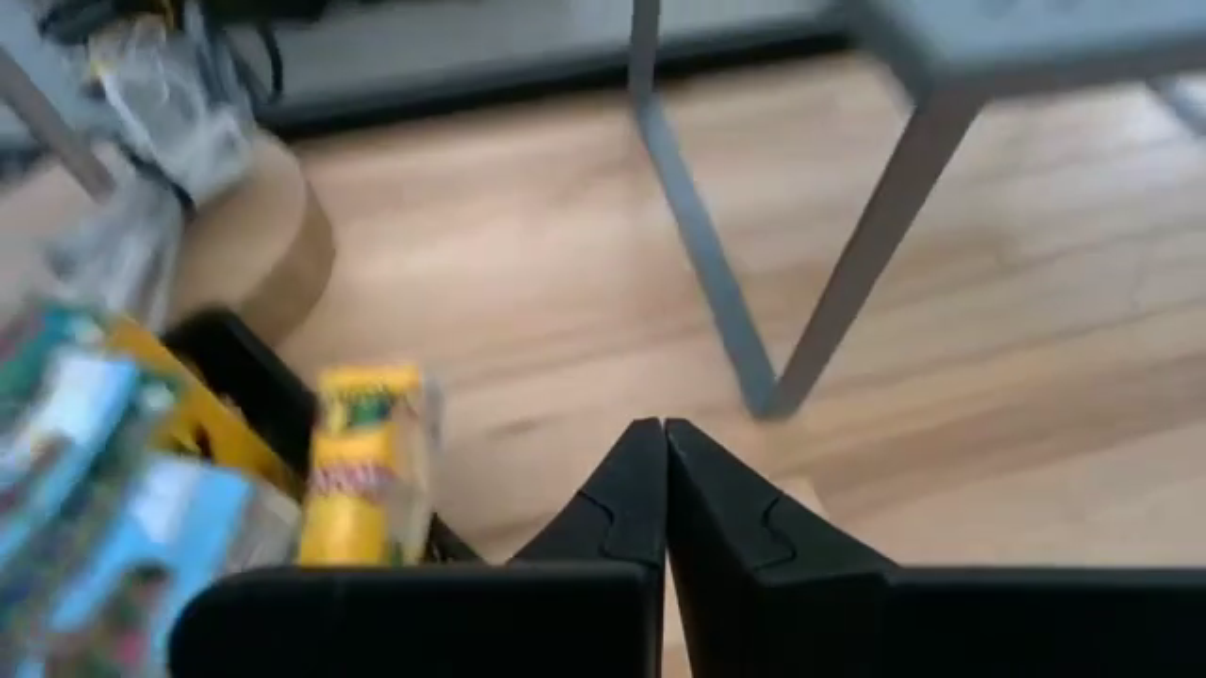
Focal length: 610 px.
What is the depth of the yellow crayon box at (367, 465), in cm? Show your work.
Physical size ≈ 3.2 cm
Edge pixels: (309, 458), (435, 474)
Size in pixels = sqrt((435 - 309)^2 + (474 - 458)^2) = 127 px
Distance from the camera = focal length * physical size / size in pixels = 610 * 3.2 / 127 = 15.4 cm
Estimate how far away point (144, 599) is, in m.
0.111
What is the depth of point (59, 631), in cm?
10.7
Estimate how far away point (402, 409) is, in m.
0.156
